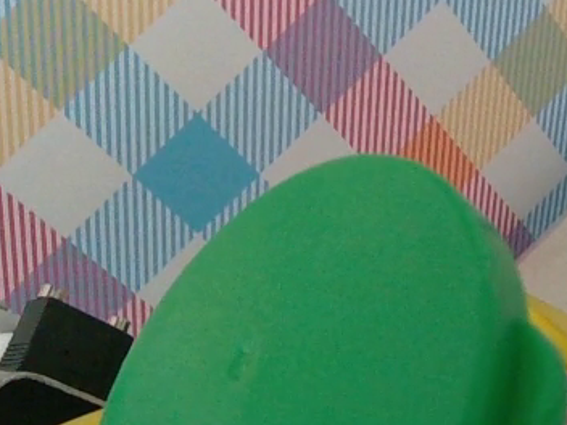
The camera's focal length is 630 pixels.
Give me the depth of the spot at pixel (x=446, y=78). approximately 65.4 centimetres
Give me the depth of the spot at pixel (x=308, y=0). approximately 60.8 centimetres
Give me the depth of the spot at pixel (x=504, y=66). approximately 66.2 centimetres
Give me the depth of the spot at pixel (x=76, y=277). approximately 65.0 centimetres
